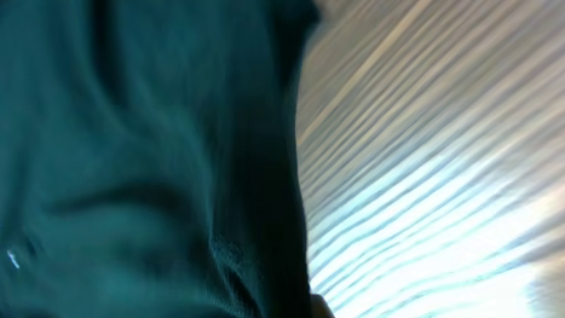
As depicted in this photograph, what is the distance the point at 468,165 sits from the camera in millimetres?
195

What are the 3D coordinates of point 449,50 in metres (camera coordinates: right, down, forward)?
(0.076, -0.049, 0.176)

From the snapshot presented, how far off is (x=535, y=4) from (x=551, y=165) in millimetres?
74

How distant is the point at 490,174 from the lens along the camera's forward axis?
192 millimetres

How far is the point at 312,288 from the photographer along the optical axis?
0.283m

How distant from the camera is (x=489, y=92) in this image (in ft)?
0.577

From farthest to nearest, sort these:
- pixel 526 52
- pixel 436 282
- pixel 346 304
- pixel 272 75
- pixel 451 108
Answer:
1. pixel 346 304
2. pixel 436 282
3. pixel 272 75
4. pixel 451 108
5. pixel 526 52

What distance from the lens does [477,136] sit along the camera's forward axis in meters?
0.187

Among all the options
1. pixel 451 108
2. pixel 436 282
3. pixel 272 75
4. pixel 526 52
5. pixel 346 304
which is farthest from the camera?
pixel 346 304

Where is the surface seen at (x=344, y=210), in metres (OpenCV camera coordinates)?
(0.038, 0.032, 0.241)

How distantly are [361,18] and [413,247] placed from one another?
135 mm

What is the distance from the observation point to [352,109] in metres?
0.209

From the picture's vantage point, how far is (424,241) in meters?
0.227

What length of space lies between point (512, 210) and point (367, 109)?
91 mm

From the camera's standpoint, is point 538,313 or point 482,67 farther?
point 538,313

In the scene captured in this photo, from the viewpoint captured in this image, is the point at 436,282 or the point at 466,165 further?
the point at 436,282

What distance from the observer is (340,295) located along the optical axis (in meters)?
0.276

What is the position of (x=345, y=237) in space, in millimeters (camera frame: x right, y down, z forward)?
(41, 51, 250)

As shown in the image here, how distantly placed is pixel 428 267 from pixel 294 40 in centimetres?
15.5

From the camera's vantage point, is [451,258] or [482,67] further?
[451,258]

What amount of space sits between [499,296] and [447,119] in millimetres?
115

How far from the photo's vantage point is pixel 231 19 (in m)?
0.203
